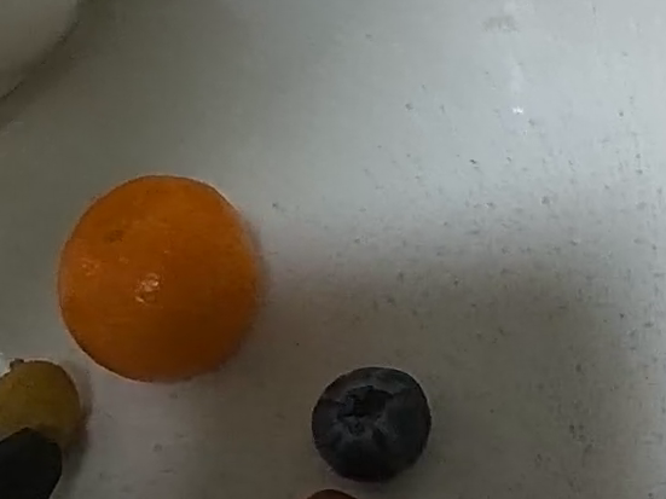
(1) If you removed whichever of the orange fruit seen at 157,262 or the blueberry is further right in the image, which would remain?
Solution: the orange fruit
(2) If the orange fruit seen at 157,262 tows the blueberry behind it, which way is the pair heading in the image, right or left?
Solution: left
(3) Taking image rows numbered from the top, is the row of the orange fruit seen at 157,262 minus the row of the blueberry negative or positive?
Solution: negative
(4) If the blueberry were tagged 'small' and the orange fruit seen at 157,262 tagged 'large', would the tags be wrong?
Solution: no
(5) If someone subtracted the length of the orange fruit seen at 157,262 from the length of the blueberry and got a negative number, did they make an error?
Solution: no
